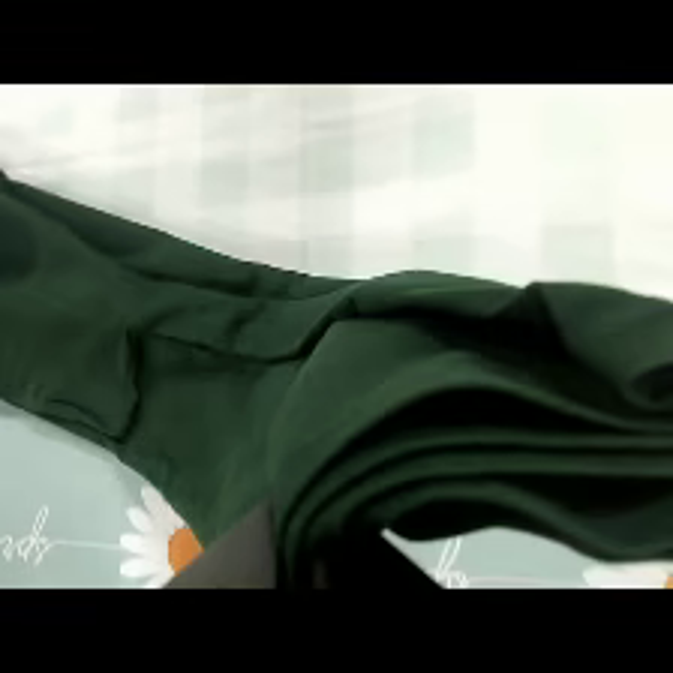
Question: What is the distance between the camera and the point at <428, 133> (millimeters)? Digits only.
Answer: 437

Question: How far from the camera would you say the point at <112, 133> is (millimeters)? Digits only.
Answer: 527

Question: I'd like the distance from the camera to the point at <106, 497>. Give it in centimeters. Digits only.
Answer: 49.7

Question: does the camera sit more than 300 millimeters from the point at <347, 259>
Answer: Yes.

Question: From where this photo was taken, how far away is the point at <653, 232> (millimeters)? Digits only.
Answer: 377

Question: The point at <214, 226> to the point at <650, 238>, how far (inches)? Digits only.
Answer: 10.9

